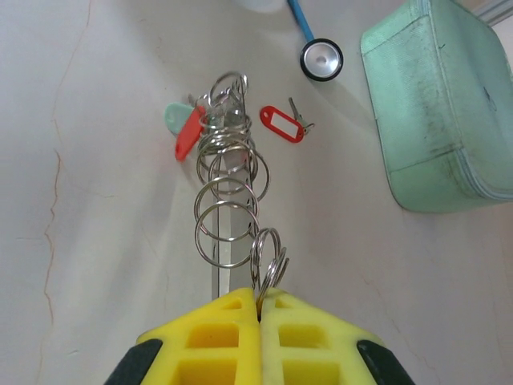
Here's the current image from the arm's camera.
Which way does the pale green tag @ (173,118) travel if it's shoved inward, toward the photo's middle, right or left? -> right
When laying out callouts, which side of the round metal disc, left or right, is farther from the gripper? -> right
Using top-left origin pixel coordinates, which of the pale green tag @ (173,118) or the flat grey strip has the minimum vertical coordinate? -> the pale green tag
With a dark bar growing down from the image's top, would the round metal disc stay uncovered longer than the flat grey strip? -> no
If the round metal disc were shoved sideways into the pale green tag @ (173,118), which side of the round metal disc would take the hit, right or left, as the camera sees it? -> left
